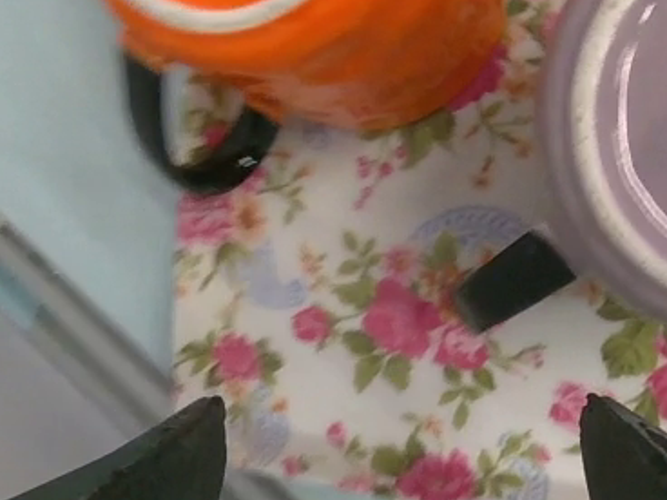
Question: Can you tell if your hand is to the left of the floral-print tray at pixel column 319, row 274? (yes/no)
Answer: no

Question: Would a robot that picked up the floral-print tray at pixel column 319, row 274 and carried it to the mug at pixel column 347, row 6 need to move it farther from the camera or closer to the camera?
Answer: closer

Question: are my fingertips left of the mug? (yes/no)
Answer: no

